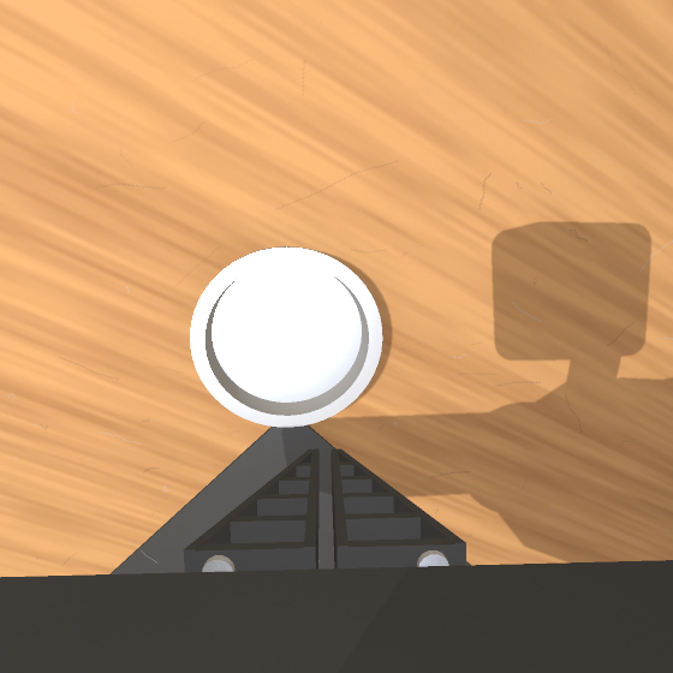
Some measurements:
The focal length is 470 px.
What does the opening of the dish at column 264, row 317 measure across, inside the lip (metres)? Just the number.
0.06
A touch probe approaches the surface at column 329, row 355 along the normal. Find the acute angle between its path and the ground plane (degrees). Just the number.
90
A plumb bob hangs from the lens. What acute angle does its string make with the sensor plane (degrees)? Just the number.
69
